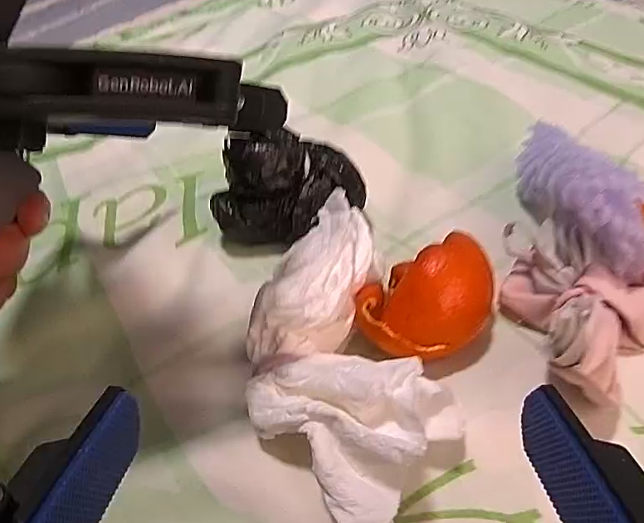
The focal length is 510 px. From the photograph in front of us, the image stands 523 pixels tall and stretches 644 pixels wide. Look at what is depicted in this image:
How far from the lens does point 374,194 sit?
0.302m

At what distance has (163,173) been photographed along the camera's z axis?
0.336 meters

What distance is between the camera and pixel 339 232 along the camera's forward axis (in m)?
0.219

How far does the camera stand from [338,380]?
6.23 inches

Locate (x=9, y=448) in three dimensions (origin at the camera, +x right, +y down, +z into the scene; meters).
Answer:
(-0.138, 0.083, 0.184)

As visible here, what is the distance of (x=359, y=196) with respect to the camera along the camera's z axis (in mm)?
264

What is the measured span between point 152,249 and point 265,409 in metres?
0.145

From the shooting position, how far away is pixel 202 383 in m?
0.204

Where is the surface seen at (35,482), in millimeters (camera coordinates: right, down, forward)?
(-52, 40, 76)

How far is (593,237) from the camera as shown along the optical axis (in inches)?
7.67

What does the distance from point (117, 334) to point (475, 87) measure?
0.329 metres

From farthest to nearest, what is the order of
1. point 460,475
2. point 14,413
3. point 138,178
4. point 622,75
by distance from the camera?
point 622,75 → point 138,178 → point 14,413 → point 460,475

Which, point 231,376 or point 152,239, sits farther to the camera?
point 152,239

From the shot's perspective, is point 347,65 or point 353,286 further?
point 347,65

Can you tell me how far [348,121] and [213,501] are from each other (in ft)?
0.949

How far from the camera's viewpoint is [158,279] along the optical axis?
25.8 cm

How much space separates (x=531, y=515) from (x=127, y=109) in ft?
0.593
